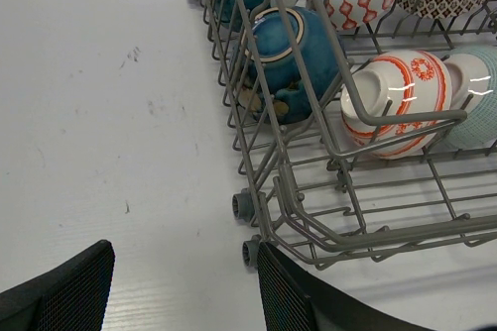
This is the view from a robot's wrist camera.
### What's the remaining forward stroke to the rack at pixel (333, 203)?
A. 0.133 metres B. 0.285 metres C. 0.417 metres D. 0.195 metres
D. 0.195 metres

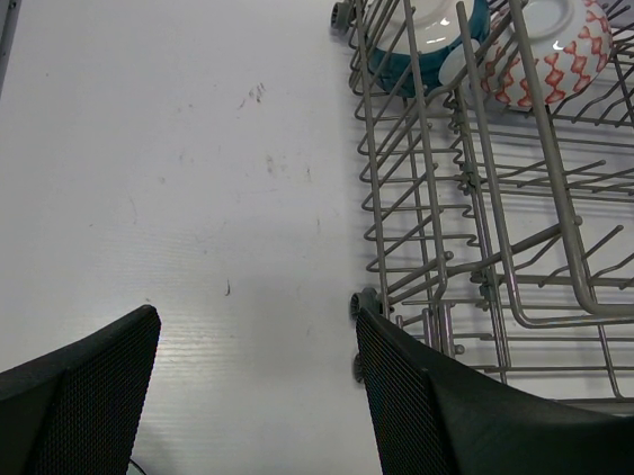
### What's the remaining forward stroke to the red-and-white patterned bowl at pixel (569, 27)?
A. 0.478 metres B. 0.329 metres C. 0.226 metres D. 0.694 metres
B. 0.329 metres

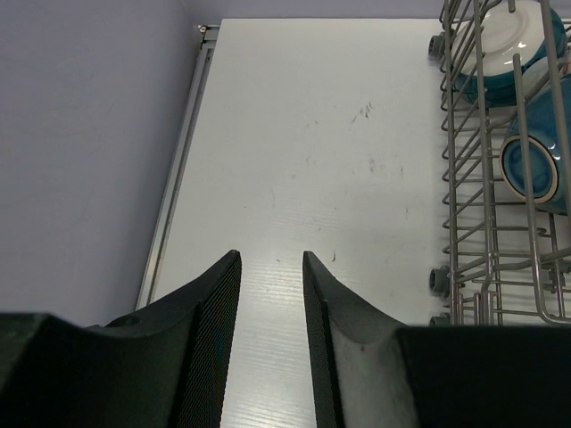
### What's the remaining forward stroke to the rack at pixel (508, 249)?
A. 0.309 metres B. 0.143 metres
B. 0.143 metres

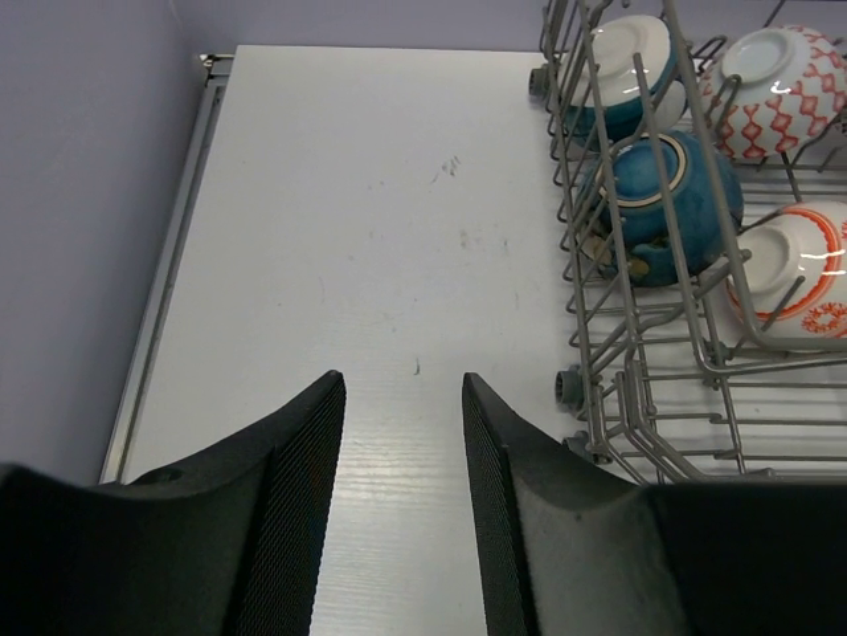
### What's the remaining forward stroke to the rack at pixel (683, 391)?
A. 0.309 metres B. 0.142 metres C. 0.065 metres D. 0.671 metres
B. 0.142 metres

